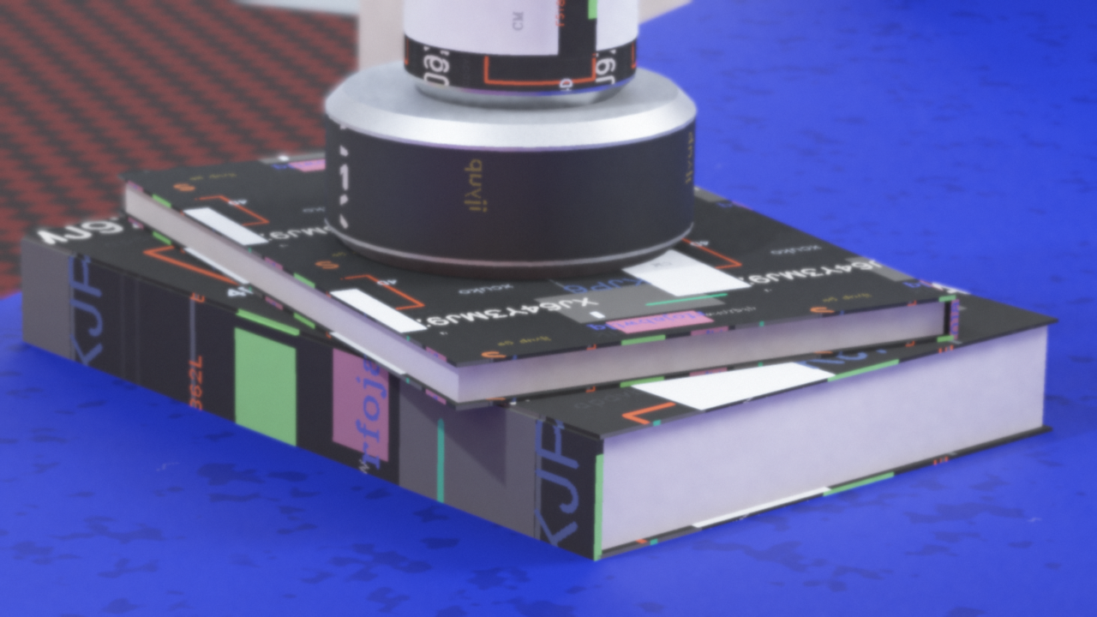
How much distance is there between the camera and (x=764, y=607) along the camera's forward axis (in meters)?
0.747

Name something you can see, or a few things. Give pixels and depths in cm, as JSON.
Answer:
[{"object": "can", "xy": [508, 179], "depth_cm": 83.0}]

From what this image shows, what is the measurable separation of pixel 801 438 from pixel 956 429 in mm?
50

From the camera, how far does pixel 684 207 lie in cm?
86.0

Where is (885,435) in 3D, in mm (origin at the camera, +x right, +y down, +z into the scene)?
(73, 28, 826)

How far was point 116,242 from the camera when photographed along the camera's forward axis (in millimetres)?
906

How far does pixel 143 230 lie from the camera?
3.009 ft

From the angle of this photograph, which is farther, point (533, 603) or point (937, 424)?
point (937, 424)

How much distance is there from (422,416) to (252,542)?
50 millimetres

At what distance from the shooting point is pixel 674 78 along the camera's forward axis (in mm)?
1223

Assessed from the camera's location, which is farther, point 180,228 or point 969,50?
point 969,50

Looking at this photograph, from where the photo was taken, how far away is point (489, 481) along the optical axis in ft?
2.598

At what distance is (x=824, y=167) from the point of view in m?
1.107

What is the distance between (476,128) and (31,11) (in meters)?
5.068

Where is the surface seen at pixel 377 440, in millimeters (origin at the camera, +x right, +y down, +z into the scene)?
(-37, 28, 819)

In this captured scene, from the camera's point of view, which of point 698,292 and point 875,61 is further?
point 875,61

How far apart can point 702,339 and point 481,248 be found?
0.059 m

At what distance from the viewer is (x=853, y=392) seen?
0.816 metres
